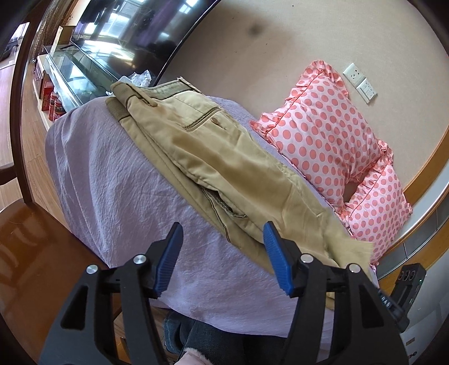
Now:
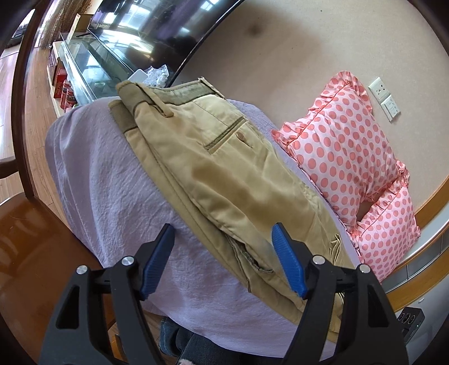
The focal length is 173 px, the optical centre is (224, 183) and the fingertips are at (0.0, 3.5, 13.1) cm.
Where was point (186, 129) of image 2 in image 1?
[168, 115]
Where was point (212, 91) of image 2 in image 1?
[190, 88]
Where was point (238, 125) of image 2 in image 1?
[212, 113]
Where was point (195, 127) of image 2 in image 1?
[175, 114]
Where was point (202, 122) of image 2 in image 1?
[181, 112]
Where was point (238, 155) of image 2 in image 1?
[213, 134]
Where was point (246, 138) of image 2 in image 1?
[220, 122]
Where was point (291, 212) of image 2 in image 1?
[265, 180]
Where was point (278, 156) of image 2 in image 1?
[253, 138]
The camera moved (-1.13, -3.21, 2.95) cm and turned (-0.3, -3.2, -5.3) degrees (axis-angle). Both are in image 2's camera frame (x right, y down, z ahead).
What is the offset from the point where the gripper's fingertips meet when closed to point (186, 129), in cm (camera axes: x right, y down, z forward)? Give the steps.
In image 1: (168, 115)
Lens distortion: too large to triangulate
Estimated depth ≈ 13.8 cm
Right of the camera ≈ -3.2 cm
Down from the camera ≈ -4.6 cm
From the fingertips = (right, down, depth) − fingertips = (-3.2, -4.6, 13.8) − (0.0, 3.5, 13.1) = (-3.2, -8.1, 0.7) cm
Is that point where the fingertips would close? no
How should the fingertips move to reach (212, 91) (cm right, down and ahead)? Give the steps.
In image 1: (190, 88)
Lens distortion: too large to triangulate
Estimated depth ≈ 23.1 cm
Right of the camera ≈ -1.7 cm
Down from the camera ≈ -13.7 cm
From the fingertips = (right, down, depth) − fingertips = (-1.7, -13.7, 23.1) − (0.0, 3.5, 13.1) = (-1.7, -17.2, 10.0) cm
Is that point where the fingertips would close? no
